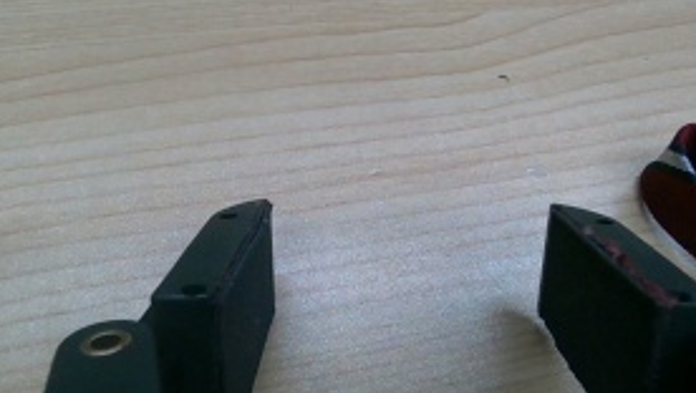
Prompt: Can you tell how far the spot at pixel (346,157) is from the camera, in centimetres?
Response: The depth is 13.0 centimetres.

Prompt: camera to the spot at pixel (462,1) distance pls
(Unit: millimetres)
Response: That's 162 millimetres.

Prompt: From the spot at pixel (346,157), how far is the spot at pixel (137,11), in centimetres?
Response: 7.6 centimetres or so.

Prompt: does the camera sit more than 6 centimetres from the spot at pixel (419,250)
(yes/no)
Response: yes

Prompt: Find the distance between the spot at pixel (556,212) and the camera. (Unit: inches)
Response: Roughly 3.6 inches.

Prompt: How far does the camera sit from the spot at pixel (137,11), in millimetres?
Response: About 154 millimetres.

